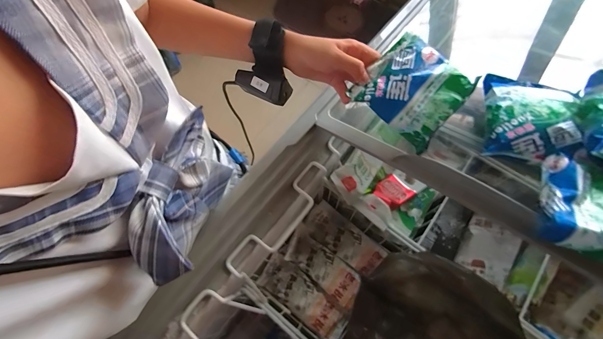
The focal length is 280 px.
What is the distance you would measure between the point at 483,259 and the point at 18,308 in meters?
0.609

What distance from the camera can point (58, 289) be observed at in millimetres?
166

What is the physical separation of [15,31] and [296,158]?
0.957 ft

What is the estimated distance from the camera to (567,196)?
0.256m

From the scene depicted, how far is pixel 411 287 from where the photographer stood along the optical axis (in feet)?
1.123

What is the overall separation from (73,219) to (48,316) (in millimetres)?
63

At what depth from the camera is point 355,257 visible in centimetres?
52.3

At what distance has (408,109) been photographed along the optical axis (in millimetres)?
306

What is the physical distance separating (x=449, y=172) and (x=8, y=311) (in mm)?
360

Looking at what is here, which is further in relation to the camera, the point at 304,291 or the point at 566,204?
the point at 304,291

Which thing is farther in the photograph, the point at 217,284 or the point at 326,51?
the point at 217,284

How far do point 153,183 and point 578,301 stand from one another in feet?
2.188

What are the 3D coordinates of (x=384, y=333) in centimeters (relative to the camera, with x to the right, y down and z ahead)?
(9.9, 19.6, 33.3)

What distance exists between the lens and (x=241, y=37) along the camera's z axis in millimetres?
330

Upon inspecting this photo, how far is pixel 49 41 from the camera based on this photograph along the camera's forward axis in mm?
135

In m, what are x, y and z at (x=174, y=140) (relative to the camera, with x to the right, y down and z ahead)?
(-0.097, -0.022, 0.213)

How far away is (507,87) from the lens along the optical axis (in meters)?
0.327

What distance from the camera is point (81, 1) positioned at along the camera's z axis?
0.142 meters

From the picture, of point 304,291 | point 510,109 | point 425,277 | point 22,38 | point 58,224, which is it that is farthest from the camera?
point 304,291

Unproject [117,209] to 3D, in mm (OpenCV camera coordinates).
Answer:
(-120, 26, 181)

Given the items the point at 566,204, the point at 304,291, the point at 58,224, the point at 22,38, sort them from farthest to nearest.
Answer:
the point at 304,291 > the point at 566,204 > the point at 58,224 > the point at 22,38

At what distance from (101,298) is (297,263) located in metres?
0.341
